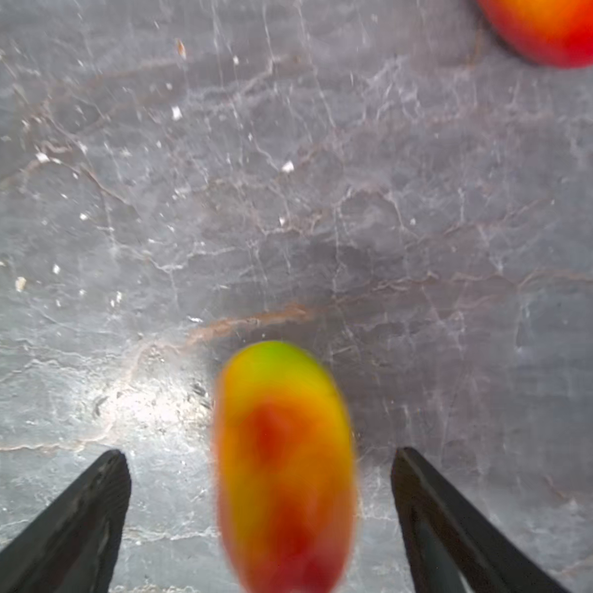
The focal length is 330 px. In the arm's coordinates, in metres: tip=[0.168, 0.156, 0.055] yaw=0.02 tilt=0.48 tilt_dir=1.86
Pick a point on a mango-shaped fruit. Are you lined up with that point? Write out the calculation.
Mango-shaped fruit: pixel (567, 33)
Where the gripper would land: (272, 409)
Offset right in the picture: about 0.092 m
Offset up in the picture: about 0.120 m
Picture right, in the arm's axes = (cos(yaw), sin(yaw)) = (cos(0.02), sin(0.02)) = (1.000, 0.020)
Picture up, in the arm's axes = (-sin(yaw), cos(yaw)) = (-0.020, 1.000)
Move = offset right * picture right + offset up * picture up = 0.092 * (1.000, 0.020) + 0.120 * (-0.020, 1.000) = (0.090, 0.122) m
Target = tip + move = (0.168, 0.156) + (0.090, 0.122) = (0.258, 0.278) m
Length of the move = sqrt(0.090^2 + 0.122^2) = 0.152 m
Lined up (within 0.02 m)? 0.152 >= 0.02, so no
